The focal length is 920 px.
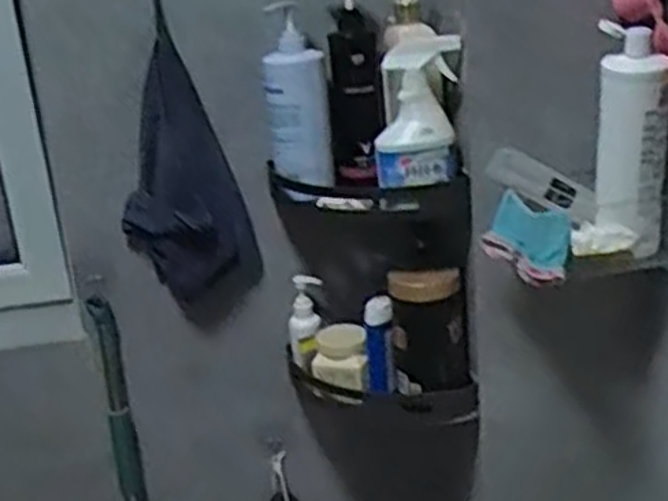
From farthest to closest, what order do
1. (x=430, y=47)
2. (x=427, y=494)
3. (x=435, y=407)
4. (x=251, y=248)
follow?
1. (x=427, y=494)
2. (x=251, y=248)
3. (x=435, y=407)
4. (x=430, y=47)

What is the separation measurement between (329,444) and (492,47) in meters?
0.645

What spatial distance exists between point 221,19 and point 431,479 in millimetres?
769

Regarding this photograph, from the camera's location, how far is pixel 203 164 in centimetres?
126.3

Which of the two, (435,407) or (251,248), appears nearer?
(435,407)

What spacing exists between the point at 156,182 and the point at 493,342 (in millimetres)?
497

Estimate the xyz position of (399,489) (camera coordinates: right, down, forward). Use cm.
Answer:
(10.1, 37.0, 142.8)

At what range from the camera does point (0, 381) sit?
1259mm

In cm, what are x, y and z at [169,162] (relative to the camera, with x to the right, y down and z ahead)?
(-22.3, -11.9, 124.0)

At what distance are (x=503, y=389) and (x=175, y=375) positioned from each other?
467 millimetres

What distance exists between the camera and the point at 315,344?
1226mm

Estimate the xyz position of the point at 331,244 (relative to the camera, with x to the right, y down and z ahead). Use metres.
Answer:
(-0.003, -0.009, 1.317)

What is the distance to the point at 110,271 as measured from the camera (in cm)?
126.6

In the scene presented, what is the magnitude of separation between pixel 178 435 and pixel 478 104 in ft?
2.123

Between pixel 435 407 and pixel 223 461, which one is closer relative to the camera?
pixel 435 407

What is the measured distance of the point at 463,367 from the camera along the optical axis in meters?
1.159

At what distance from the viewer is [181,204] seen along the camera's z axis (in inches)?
49.84

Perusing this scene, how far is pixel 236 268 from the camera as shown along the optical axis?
1.296m

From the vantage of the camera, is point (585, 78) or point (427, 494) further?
point (427, 494)

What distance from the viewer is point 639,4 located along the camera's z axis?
98.9cm

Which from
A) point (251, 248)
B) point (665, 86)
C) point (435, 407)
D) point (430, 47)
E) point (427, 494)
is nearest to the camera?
point (665, 86)

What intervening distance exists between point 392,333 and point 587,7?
46.2cm

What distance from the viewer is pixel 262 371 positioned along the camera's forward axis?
1.325 m
